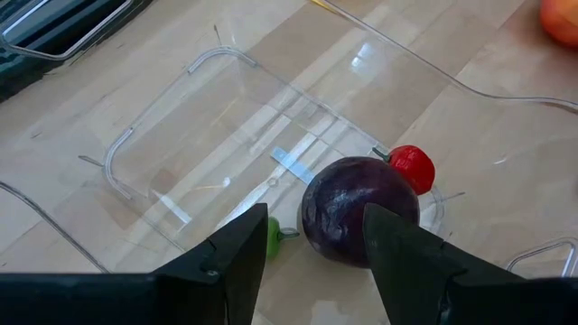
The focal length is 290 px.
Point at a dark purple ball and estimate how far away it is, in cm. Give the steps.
Location: (348, 217)
Endpoints: (313, 246), (398, 172)
Span in pixels = √((398 − 313)² + (246 − 172)²) = 113 px
Real span ≈ 6.4 cm
Distance from the camera = focal length × real span / span in pixels = 290 × 6.4 / 113 = 16.4 cm
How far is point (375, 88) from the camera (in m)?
0.238
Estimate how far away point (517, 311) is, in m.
0.043
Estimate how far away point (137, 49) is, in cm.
24.4
